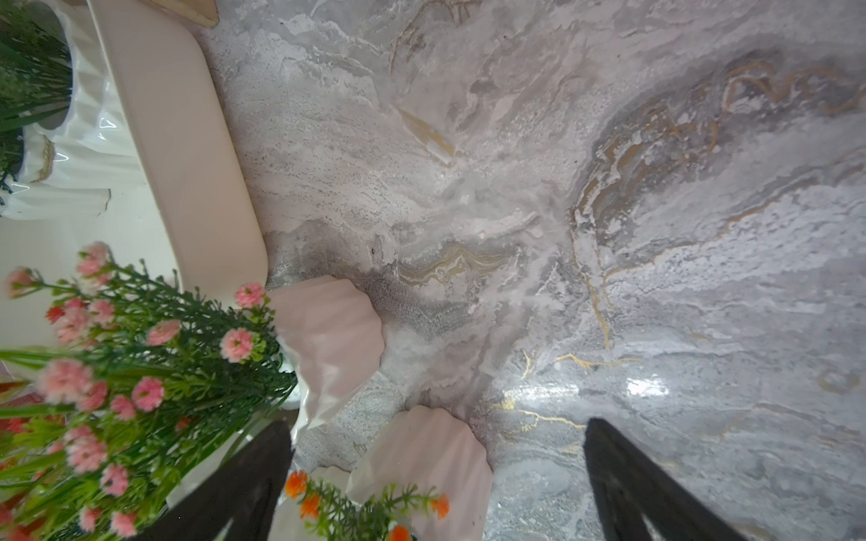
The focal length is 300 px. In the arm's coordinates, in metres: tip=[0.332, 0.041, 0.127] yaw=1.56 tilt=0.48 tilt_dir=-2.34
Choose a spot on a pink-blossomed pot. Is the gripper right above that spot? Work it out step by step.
Pink-blossomed pot: pixel (326, 318)
Spot straight below the gripper: (497, 322)
Offset right in the picture ≈ -0.100 m
Offset up in the picture ≈ 0.005 m
Picture right, in the arm's axes = (cos(yaw), sin(yaw)) = (cos(1.56), sin(1.56)) = (0.011, 1.000)
Picture up, in the arm's axes = (-sin(yaw), cos(yaw)) = (-1.000, 0.011)
Move = offset right × picture right + offset up × picture up = -0.100 × (0.011, 1.000) + 0.005 × (-1.000, 0.011) = (-0.006, -0.100) m
Target = tip + move = (0.332, 0.041) + (-0.006, -0.100) = (0.326, -0.059) m
Length of the move = √((-0.006)² + (-0.100)²) = 0.100 m
Lined up (within 0.02 m)? 0.100 ≥ 0.02, so no
